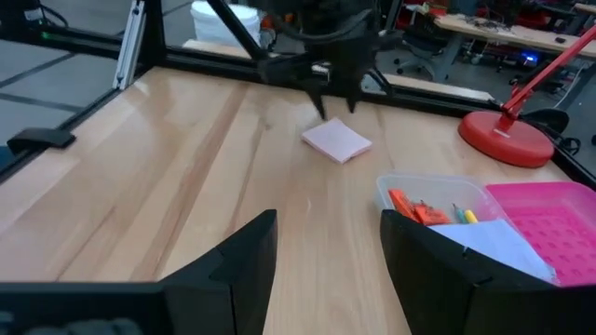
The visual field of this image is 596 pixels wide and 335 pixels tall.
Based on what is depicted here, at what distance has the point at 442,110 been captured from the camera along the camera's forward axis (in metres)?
0.580

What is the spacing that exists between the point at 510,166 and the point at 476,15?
2663mm

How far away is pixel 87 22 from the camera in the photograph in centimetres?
287.4

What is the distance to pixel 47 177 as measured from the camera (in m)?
0.305

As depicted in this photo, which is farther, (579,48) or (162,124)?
(579,48)

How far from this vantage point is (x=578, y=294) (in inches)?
1.51

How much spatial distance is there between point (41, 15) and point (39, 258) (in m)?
0.530

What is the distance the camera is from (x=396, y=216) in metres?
0.099

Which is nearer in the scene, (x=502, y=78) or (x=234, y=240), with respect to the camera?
(x=234, y=240)

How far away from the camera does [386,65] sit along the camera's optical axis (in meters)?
3.242

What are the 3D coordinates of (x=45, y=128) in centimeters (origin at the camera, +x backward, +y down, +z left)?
(-35.1, -4.6, 29.9)

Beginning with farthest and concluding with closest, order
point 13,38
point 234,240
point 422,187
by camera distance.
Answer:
point 13,38
point 422,187
point 234,240

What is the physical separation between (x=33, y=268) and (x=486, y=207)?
1.413ft

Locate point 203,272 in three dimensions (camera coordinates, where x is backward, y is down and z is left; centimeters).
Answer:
(-6.2, 2.1, 2.0)

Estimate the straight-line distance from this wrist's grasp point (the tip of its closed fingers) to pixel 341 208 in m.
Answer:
0.233

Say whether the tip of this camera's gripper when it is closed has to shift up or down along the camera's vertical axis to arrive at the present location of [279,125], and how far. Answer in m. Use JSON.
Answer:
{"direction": "up", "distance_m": 0.084}

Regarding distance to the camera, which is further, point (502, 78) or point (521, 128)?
point (502, 78)

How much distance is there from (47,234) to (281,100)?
14.58 inches

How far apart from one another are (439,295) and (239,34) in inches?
20.92

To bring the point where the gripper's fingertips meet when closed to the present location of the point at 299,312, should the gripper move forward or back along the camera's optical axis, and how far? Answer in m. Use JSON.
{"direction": "forward", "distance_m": 0.128}

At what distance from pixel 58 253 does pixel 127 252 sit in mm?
52

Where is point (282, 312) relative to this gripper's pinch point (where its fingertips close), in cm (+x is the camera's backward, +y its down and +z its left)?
(-12.6, 9.4, 2.4)

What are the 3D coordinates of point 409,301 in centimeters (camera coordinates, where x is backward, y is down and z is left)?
(-8.5, 3.8, -3.1)

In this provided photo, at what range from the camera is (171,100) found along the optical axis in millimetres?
466

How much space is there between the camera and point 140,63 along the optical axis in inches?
20.41

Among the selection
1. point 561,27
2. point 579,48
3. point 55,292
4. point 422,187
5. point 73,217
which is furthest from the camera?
point 561,27

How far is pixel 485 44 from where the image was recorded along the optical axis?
3609 mm
